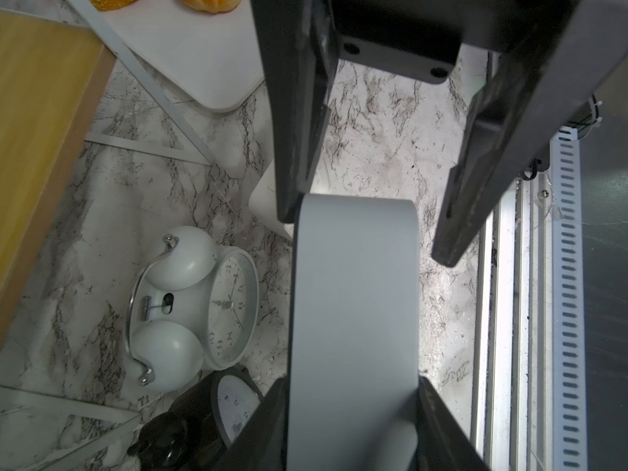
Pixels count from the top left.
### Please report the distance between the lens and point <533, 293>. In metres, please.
0.289 m

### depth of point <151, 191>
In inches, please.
13.6 in

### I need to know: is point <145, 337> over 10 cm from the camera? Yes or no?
Yes

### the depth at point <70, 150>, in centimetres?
18.7 cm

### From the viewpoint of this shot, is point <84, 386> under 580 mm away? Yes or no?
Yes

